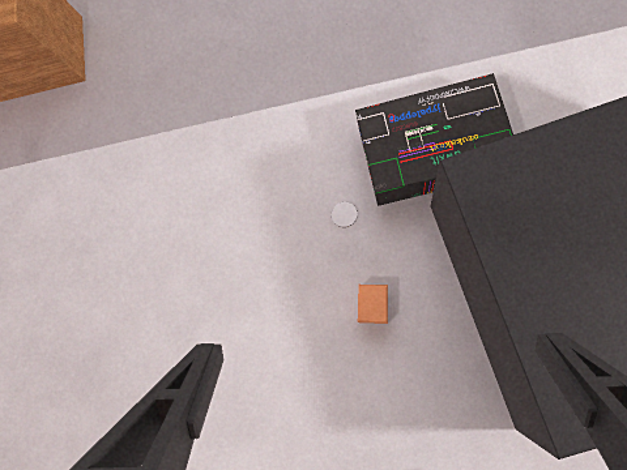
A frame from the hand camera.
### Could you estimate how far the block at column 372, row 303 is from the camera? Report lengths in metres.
0.34

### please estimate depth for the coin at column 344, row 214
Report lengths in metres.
0.38

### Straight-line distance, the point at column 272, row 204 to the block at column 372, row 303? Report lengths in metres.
0.12

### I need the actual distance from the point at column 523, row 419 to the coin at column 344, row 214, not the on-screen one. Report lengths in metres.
0.19

